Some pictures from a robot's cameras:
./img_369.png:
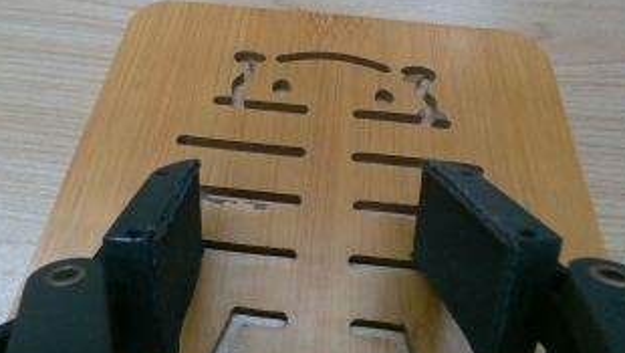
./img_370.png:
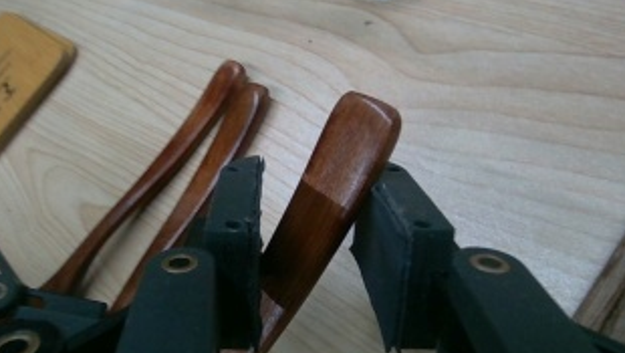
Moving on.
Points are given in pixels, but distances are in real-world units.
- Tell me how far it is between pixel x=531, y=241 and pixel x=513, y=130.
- 3.3 centimeters
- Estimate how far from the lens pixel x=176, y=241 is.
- 14.7 centimeters
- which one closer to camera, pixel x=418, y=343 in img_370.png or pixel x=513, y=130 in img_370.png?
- pixel x=418, y=343 in img_370.png
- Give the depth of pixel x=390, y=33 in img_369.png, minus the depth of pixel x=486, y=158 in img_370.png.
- 2.4 centimeters
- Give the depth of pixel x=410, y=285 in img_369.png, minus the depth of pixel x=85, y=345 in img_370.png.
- 5.0 centimeters
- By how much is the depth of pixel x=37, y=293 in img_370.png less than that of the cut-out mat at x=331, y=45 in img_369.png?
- 2.7 centimeters
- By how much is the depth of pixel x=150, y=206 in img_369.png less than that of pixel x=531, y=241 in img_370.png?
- 4.6 centimeters
